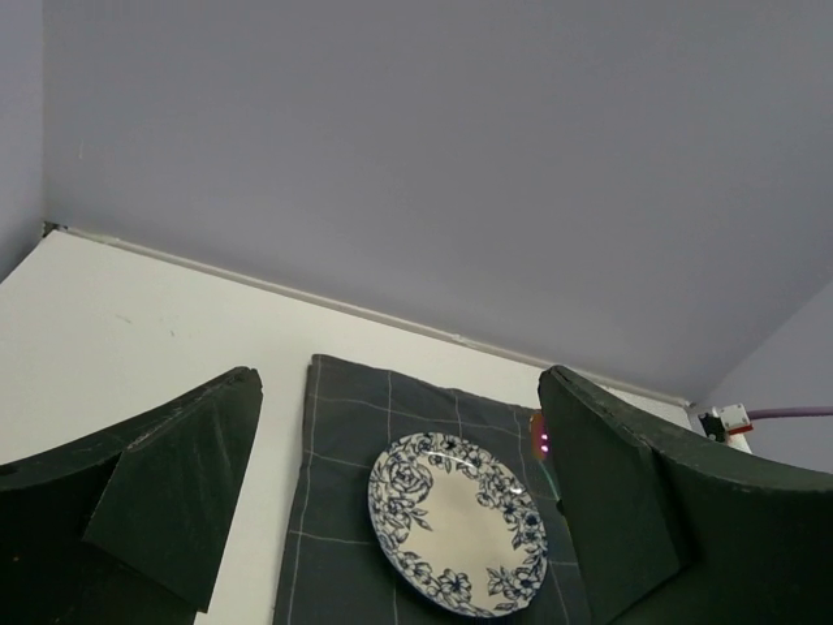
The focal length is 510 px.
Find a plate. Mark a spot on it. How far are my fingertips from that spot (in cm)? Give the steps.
Where the fingertips would meet: at (400, 375), depth ≈ 14.9 cm
Plate: at (457, 541), depth ≈ 53.5 cm
Ahead = object depth - fingertip depth = 53.5 - 14.9 = 38.6 cm
Right of the fingertips ≈ 4.5 cm
Down from the fingertips ≈ 21.7 cm
Total distance = √(ahead² + right² + down²) = √(38.6² + 4.5² + 21.7²) = 44.5 cm
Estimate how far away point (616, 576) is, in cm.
9.7
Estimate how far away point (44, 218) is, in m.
0.674
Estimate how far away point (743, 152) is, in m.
0.707
